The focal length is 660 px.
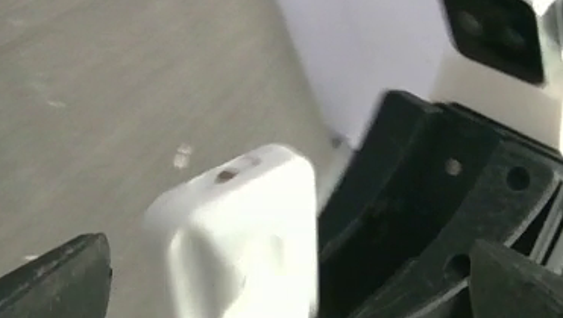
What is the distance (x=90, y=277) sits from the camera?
0.135 m

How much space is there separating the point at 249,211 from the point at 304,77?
60.5 centimetres

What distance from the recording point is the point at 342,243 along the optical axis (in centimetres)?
22.7

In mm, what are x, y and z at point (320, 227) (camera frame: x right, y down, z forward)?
(14, 24, 230)

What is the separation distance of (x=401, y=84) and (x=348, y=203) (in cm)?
55.5

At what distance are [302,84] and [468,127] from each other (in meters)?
0.526

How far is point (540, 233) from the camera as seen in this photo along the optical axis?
7.99 inches

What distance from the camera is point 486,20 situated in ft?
0.702

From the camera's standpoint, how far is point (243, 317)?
0.171 metres

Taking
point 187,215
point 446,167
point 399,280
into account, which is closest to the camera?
point 187,215

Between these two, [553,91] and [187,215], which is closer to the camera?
[187,215]

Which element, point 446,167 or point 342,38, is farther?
point 342,38

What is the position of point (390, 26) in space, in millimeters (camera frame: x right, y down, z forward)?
(123, -148, 733)

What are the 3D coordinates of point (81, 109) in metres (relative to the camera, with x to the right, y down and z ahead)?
(-0.127, -0.031, 0.420)

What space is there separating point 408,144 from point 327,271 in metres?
0.053

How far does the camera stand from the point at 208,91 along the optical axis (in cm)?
56.5

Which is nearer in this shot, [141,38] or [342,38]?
[141,38]

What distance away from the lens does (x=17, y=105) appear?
0.376 m

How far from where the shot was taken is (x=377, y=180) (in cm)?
23.1

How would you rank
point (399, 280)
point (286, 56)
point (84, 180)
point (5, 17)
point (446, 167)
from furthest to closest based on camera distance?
point (286, 56)
point (84, 180)
point (5, 17)
point (446, 167)
point (399, 280)

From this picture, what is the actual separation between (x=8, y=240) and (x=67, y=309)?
255 mm

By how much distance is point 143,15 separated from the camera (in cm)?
49.9

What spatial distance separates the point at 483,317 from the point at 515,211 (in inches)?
2.85
